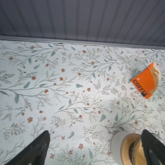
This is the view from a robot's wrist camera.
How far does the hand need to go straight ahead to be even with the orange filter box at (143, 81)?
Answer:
about 30.8 cm
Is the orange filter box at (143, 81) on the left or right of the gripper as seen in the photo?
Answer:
right
